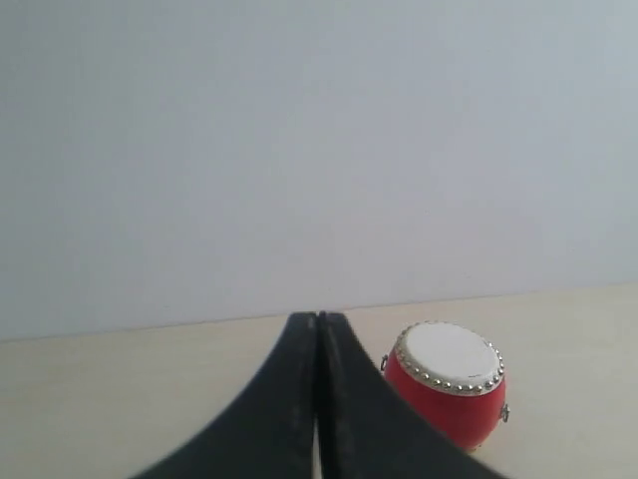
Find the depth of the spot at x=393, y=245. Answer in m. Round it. 0.77 m
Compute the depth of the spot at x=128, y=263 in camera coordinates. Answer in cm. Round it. 68 cm
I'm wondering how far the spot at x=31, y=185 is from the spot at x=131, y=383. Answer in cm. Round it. 28 cm
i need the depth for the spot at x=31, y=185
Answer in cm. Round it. 60 cm
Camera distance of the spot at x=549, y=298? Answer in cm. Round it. 86 cm
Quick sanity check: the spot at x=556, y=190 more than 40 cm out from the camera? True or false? true
